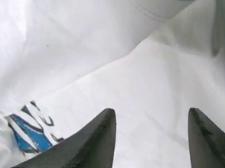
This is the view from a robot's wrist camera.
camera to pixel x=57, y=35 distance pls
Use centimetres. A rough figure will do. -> The depth is 23 centimetres.
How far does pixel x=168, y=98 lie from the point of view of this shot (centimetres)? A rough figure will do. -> That's 20 centimetres.
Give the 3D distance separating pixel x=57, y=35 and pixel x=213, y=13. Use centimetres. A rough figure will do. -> Straight line: 13 centimetres.
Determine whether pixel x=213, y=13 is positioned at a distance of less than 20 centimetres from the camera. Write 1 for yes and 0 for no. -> 1
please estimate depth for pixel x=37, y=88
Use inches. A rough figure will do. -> Approximately 11 inches.
